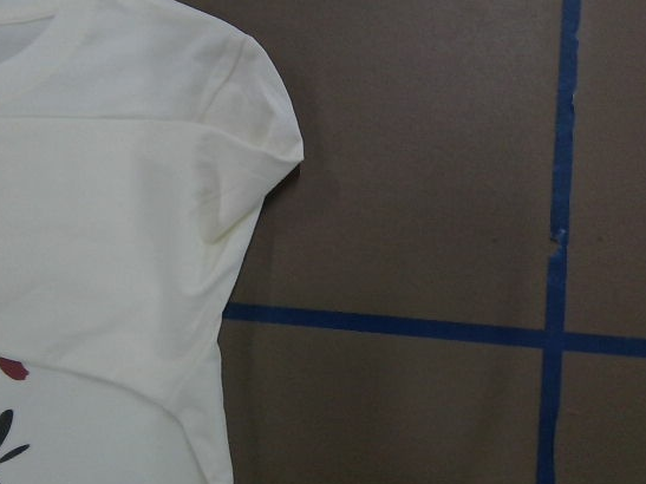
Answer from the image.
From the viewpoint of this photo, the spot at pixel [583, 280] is 30 cm away.
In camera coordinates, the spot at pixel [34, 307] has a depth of 32 cm.
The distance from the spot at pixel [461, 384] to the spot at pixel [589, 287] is 9 cm.
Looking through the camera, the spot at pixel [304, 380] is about 31 cm away.
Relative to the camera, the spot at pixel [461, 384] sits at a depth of 30 cm.
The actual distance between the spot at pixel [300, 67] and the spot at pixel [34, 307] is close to 21 cm.
